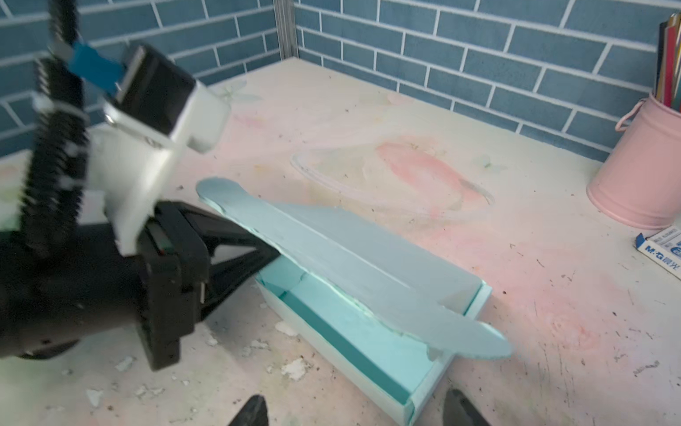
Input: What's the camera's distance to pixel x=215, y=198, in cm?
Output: about 19 cm
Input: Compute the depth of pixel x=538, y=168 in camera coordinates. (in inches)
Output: about 17 in
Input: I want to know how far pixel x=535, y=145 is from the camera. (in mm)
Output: about 465 mm
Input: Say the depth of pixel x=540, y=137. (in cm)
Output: about 50 cm
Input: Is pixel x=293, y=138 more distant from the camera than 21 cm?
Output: yep
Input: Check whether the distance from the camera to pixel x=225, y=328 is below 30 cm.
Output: yep
